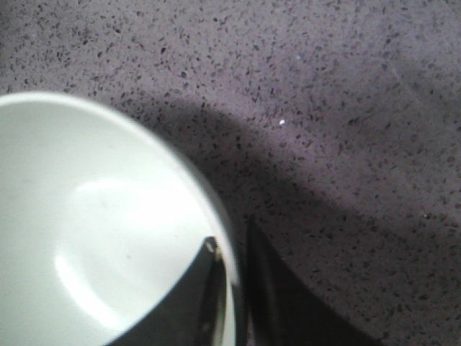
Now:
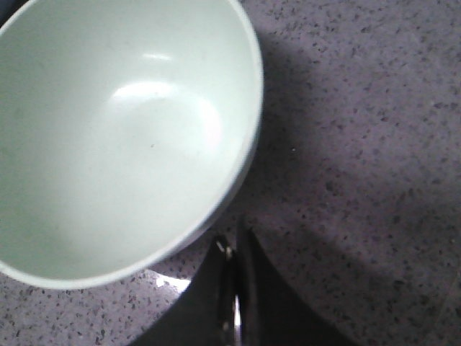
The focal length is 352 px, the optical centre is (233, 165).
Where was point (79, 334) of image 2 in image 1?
out of view
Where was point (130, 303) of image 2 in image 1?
out of view
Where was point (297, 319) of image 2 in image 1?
on the gripper
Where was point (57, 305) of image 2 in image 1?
out of view
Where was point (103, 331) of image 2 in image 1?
out of view
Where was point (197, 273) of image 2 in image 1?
on the gripper
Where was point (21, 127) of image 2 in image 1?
out of view
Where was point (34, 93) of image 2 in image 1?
out of view
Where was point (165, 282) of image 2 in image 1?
out of view
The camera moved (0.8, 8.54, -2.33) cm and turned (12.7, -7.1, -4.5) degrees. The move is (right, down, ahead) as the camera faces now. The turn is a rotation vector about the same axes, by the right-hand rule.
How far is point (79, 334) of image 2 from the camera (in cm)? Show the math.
Same point in image 1: out of view, so can't triangulate
Depth ≈ 16.0 cm
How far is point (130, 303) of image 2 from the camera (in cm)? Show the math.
Same point in image 1: out of view, so can't triangulate
Depth ≈ 15.8 cm
